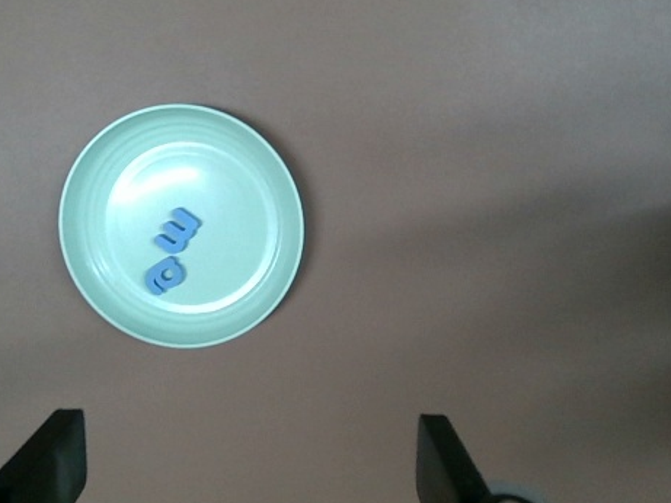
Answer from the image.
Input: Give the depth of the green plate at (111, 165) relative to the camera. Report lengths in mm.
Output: 448
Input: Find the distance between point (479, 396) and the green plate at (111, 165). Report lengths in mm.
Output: 375
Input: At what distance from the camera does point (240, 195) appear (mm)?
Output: 463
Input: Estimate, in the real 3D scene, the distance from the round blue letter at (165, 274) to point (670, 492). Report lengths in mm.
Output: 495
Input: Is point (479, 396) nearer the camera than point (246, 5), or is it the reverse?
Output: point (246, 5)
